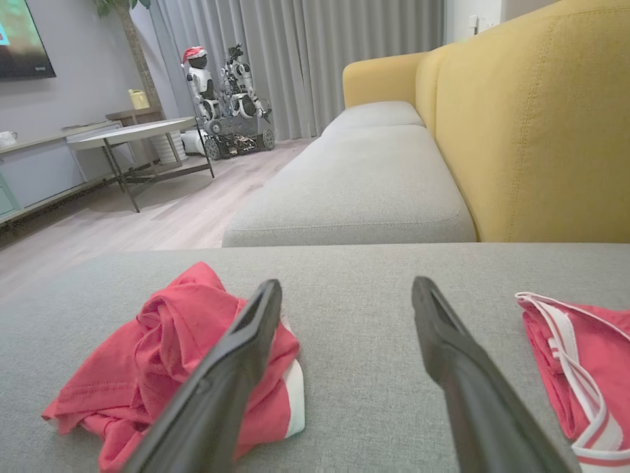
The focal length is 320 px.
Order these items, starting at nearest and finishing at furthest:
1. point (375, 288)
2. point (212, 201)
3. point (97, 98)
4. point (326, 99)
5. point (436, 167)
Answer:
point (375, 288), point (436, 167), point (212, 201), point (97, 98), point (326, 99)

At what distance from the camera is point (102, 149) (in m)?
2.632

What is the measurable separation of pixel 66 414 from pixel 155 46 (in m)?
4.268

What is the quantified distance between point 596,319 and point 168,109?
426.8cm

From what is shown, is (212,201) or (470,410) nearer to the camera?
(470,410)

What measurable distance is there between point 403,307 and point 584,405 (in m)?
0.167

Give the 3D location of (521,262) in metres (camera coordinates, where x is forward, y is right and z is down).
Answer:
(0.375, 0.253, 0.031)

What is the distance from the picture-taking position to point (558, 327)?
22.2 cm

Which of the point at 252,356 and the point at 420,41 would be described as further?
the point at 420,41

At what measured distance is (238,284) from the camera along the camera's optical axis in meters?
0.426

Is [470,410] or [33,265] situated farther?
[33,265]

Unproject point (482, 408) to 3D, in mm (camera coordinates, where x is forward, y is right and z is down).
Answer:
(60, 34, 35)

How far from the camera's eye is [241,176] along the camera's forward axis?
2.618 meters

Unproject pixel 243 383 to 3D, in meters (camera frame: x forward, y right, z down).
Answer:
(0.077, -0.017, 0.036)

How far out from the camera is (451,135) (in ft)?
3.219

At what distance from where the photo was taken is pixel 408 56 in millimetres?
2625

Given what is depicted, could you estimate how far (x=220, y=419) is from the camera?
0.064 metres

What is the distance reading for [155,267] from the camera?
1.733 ft

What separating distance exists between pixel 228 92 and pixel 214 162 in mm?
778

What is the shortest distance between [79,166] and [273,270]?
2630 millimetres

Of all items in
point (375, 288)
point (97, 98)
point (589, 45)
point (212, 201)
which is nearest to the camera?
point (375, 288)

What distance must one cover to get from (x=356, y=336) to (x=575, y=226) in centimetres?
45.8

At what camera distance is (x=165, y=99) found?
3764mm
